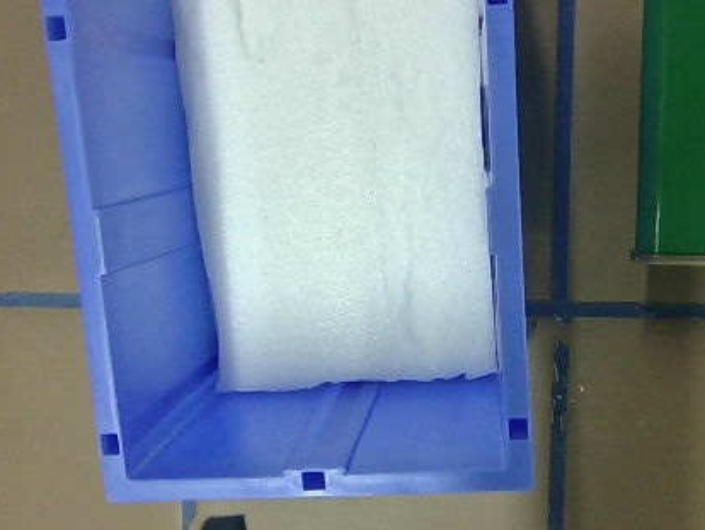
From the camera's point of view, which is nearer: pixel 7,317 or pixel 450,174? Pixel 450,174 is closest.
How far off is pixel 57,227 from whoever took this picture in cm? I'd estimate 51.6 cm.
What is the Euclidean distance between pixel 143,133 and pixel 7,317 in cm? Just about 19.2 cm.
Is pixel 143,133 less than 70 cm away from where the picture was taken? Yes
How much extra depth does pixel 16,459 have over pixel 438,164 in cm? Estimated 11.0 cm.
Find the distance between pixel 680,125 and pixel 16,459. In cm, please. Roughly 46.6 cm in a straight line.
